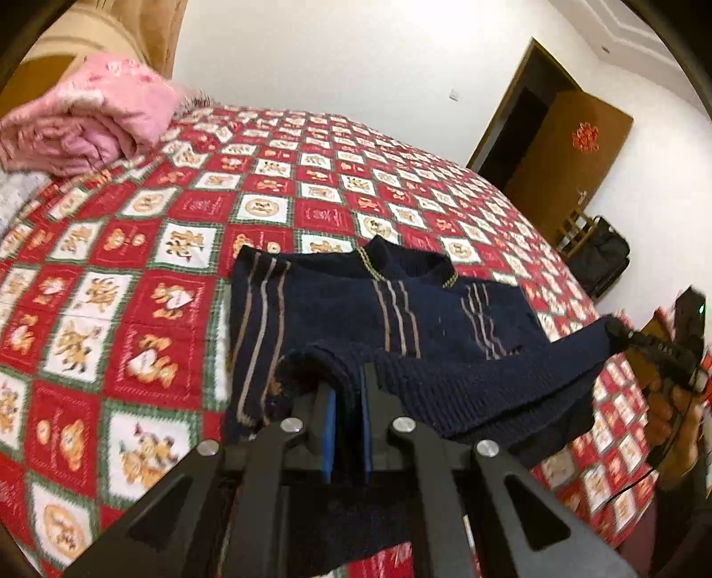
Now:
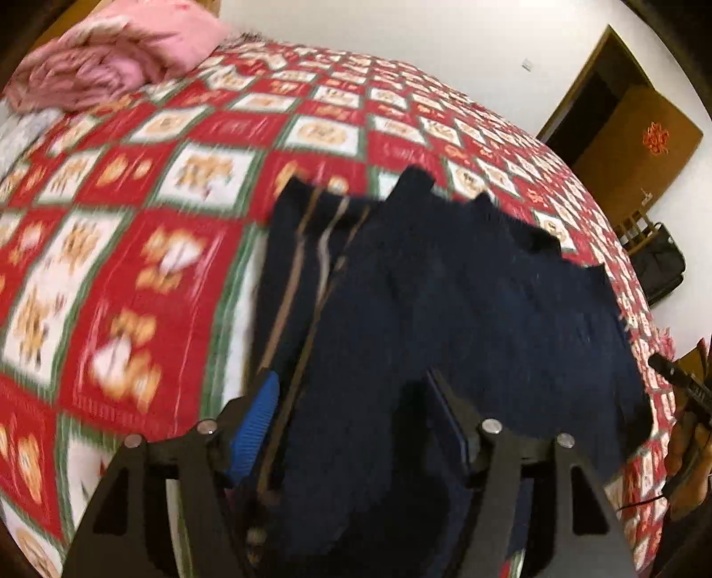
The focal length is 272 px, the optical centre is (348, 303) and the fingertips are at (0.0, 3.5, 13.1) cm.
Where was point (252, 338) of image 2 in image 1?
[228, 345]
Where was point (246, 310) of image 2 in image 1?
[223, 329]
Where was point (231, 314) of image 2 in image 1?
[215, 332]
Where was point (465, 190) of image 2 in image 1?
[370, 234]
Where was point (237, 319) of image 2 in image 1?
[219, 334]
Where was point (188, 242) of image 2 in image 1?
[183, 290]
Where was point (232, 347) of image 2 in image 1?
[218, 350]
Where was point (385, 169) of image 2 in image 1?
[306, 231]
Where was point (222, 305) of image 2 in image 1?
[209, 327]
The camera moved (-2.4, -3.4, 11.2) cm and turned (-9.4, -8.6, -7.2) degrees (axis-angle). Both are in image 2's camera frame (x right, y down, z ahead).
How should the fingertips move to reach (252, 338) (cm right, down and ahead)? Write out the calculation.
In image 1: (228, 345)
Lens distortion: small
Corrected for the turn = (228, 345) rotated by (9.4, 8.6, 7.2) degrees = (273, 287)
Parallax in y = 287 - 338 = -51 px
Pixels from centre = 287 - 303 = -16 px
Depth = (focal length * move down - pixels from centre * move ahead) / parallax = (272 * (-3.4) - (-16) * 11.2) / (-51) = (-924.8 - (-179.2)) / (-51) = -745.6 / (-51) = 14.6 cm
Right of the camera ~ -5.4 cm
Down from the camera ~ 2.0 cm
Offset = (right, down, depth) - fingertips = (-5.4, 2.0, 14.6) - (0.0, 3.5, 13.1) = (-5.4, -1.5, 1.5) cm
Between the fingers? no
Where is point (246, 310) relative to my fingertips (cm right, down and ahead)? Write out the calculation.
In image 1: (223, 329)
Lens distortion: small
Corrected for the turn = (223, 329) rotated by (9.4, 8.6, 7.2) degrees = (270, 272)
Parallax in y = 272 - 310 = -38 px
Pixels from centre = 272 - 303 = -31 px
Depth = (focal length * move down - pixels from centre * move ahead) / parallax = (272 * (-3.4) - (-31) * 11.2) / (-38) = (-924.8 - (-347.2)) / (-38) = -577.6 / (-38) = 15.2 cm
Right of the camera ~ -6.0 cm
Down from the camera ~ 0.4 cm
Offset = (right, down, depth) - fingertips = (-6.0, 0.4, 15.2) - (0.0, 3.5, 13.1) = (-6.0, -3.1, 2.1) cm
Between the fingers? no
